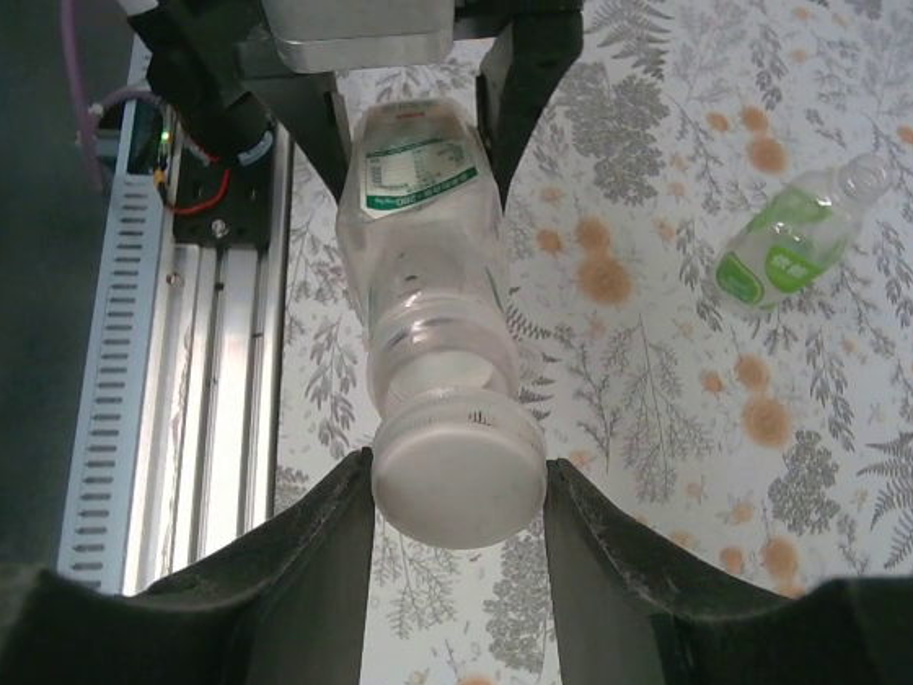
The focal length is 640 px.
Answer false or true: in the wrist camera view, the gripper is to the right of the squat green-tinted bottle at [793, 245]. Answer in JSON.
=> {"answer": "false"}
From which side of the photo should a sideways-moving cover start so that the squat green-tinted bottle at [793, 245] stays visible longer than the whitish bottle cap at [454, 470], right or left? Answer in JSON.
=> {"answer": "left"}
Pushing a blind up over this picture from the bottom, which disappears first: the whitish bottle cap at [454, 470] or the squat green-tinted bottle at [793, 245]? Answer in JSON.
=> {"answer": "the whitish bottle cap"}
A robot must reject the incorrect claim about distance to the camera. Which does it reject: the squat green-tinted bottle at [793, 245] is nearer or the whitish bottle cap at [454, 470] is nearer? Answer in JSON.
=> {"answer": "the squat green-tinted bottle is nearer"}
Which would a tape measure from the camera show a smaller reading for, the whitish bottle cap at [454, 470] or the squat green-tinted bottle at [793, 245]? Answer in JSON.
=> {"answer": "the whitish bottle cap"}
